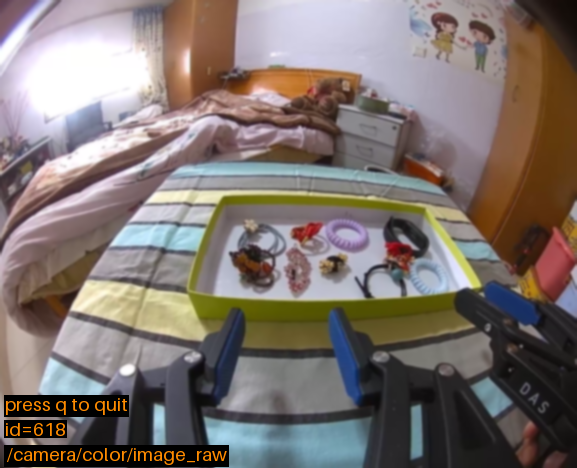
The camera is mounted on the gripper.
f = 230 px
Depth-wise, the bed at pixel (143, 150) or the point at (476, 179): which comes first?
the bed at pixel (143, 150)
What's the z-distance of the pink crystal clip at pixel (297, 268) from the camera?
about 21.9cm
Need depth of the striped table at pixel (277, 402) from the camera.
about 12.2cm
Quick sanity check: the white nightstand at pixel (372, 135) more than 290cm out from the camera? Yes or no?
no
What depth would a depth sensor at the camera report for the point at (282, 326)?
about 17.1cm
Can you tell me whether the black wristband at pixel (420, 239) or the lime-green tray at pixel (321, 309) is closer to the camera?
the lime-green tray
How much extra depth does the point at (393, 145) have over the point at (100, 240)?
about 64.7cm
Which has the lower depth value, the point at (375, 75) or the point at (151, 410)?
the point at (151, 410)
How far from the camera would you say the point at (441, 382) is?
about 5.2cm
